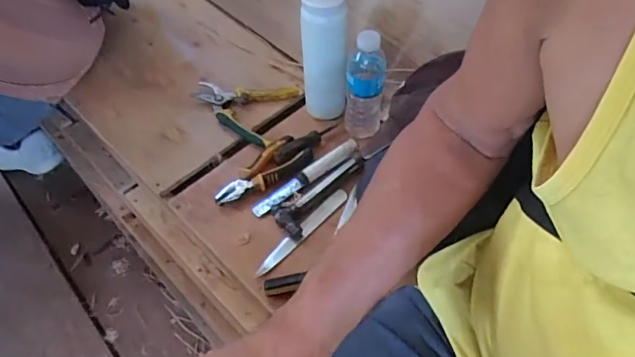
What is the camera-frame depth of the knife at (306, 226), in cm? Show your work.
Edge pixels: (255, 275), (345, 191)
Physical span across the view ≈ 16.9 cm
Span in the image = √((345 − 255)² + (275 − 191)²) = 123 px
Focal length ≈ 480 px
Depth = focal length × physical span / span in the image = 480 × 16.9 / 123 = 66.0 cm
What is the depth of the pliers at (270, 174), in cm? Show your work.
Edge pixels: (215, 202), (319, 140)
Physical span across the view ≈ 17.8 cm
Span in the image = √((319 − 215)² + (202 − 140)²) = 121 px
Depth = focal length × physical span / span in the image = 480 × 17.8 / 121 = 70.6 cm
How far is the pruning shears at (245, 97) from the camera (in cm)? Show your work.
Edge pixels: (198, 84), (302, 90)
Physical span across the view ≈ 17.1 cm
Span in the image = √((302 − 198)² + (90 − 84)²) = 104 px
Depth = focal length × physical span / span in the image = 480 × 17.1 / 104 = 78.9 cm
